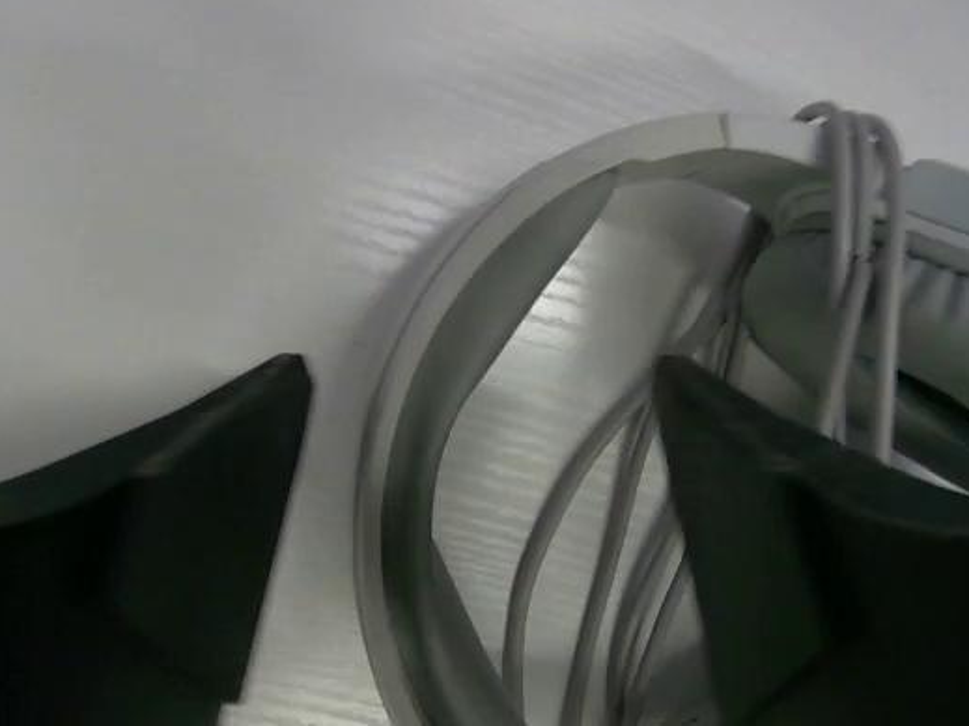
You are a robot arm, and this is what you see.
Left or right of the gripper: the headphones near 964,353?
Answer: right
